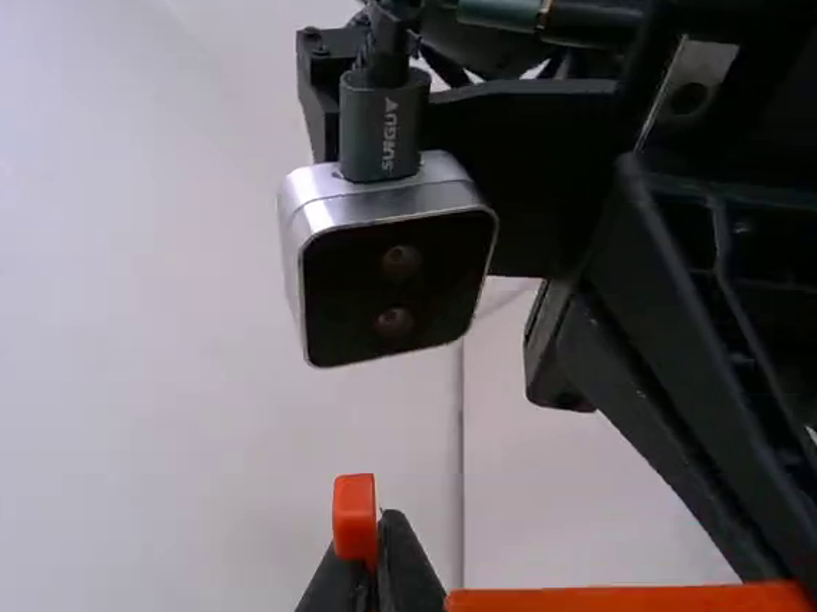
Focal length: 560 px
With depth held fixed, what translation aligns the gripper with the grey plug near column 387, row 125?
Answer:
0.002 meters right, 0.063 meters up
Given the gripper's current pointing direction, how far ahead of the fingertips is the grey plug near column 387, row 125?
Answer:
0.041 meters
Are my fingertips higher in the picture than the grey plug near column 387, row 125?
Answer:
no
